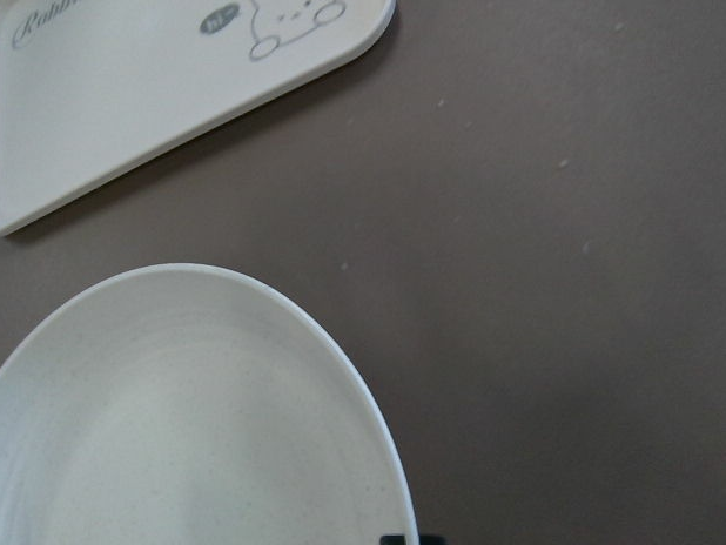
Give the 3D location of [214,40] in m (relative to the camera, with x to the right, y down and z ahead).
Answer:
(-0.086, -0.135, 0.315)

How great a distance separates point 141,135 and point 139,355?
0.159 meters

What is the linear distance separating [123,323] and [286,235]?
0.085 m

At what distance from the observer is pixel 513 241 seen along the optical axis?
0.218 meters

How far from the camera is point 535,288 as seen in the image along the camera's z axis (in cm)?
21.0

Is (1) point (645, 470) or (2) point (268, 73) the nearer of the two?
(1) point (645, 470)

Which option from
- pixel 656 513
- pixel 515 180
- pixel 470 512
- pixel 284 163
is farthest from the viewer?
pixel 284 163

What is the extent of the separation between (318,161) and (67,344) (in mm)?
135

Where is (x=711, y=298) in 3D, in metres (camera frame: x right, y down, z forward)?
(0.120, 0.009, 0.186)

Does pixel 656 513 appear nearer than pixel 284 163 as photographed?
Yes

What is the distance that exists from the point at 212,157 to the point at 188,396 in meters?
0.139

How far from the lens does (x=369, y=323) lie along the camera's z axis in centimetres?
23.2

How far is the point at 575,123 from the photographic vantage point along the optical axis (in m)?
0.221

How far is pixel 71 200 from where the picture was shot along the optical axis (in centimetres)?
32.4

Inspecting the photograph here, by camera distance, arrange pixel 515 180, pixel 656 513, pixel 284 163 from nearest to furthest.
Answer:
pixel 656 513
pixel 515 180
pixel 284 163

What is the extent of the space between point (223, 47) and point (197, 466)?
8.99 inches

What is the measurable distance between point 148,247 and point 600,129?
0.749 ft

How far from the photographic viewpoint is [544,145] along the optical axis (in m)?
0.223

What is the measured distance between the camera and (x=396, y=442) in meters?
0.214

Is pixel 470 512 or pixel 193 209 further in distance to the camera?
pixel 193 209

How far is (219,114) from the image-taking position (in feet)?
0.937

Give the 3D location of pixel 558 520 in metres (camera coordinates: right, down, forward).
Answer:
(0.067, 0.086, 0.187)

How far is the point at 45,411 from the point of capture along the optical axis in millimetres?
213
